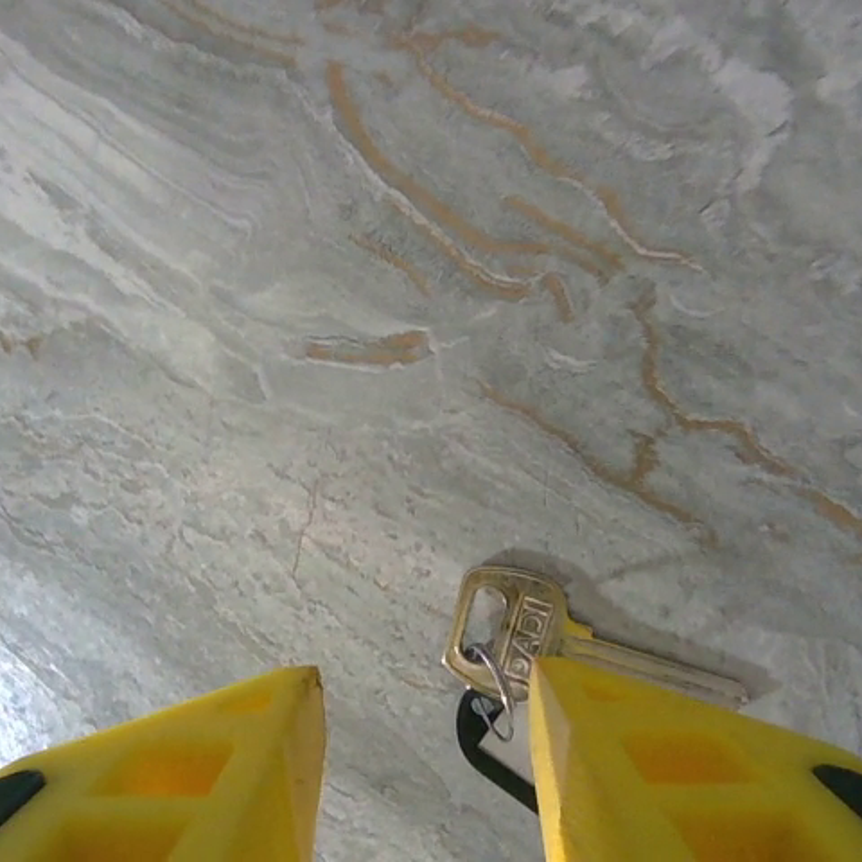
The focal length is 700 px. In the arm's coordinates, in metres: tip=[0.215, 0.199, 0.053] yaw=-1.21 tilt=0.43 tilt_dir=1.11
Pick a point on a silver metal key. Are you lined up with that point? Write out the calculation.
Silver metal key: at (514, 631)
Spot straight below the gripper: (488, 593)
Offset right in the image ~ 0.005 m
Offset up in the image ~ -0.007 m
Image right, in the arm's axes = (cos(yaw), sin(yaw)) = (cos(-1.21), sin(-1.21)) = (0.353, -0.936)
Image up, in the arm's axes = (-sin(yaw), cos(yaw)) = (0.936, 0.353)
Move = offset right * image right + offset up * image up = 0.005 * (0.353, -0.936) + (-0.007) * (0.936, 0.353) = (-0.005, -0.007) m
Target = tip + move = (0.215, 0.199) + (-0.005, -0.007) = (0.210, 0.192) m
Length of the move = sqrt((-0.005)**2 + (-0.007)**2) = 0.009 m
Lined up (within 0.02 m)? 0.009 < 0.02, so yes
